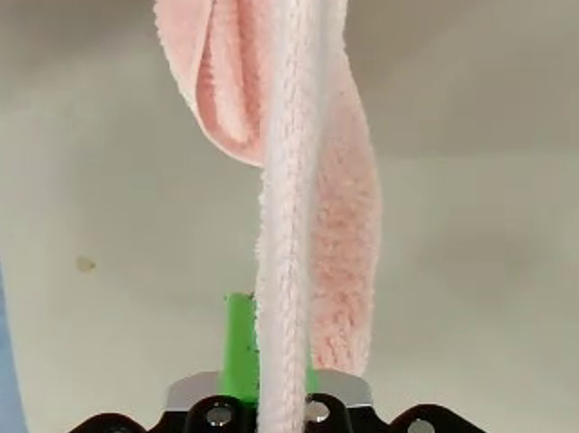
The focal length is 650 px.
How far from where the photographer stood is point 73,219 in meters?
0.59

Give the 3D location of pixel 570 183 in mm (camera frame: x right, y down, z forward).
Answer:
(225, -23, 490)

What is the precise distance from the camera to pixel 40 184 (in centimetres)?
58.4

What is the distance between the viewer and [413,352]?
56.7 centimetres

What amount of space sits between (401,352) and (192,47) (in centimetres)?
31.6

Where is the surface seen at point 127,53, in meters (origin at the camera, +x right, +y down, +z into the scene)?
(-0.136, -0.135, 0.524)

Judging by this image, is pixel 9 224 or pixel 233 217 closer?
pixel 233 217

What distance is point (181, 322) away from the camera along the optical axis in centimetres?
60.3

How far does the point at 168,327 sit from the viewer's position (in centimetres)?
60.9

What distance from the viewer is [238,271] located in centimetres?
57.2

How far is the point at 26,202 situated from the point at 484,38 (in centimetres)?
43.8

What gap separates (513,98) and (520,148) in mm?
41

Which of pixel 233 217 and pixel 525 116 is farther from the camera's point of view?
pixel 233 217

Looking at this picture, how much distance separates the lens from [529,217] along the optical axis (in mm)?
506

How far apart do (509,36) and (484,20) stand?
0.02m

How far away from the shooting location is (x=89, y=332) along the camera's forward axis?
0.63 metres

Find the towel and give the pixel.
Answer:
(302, 166)
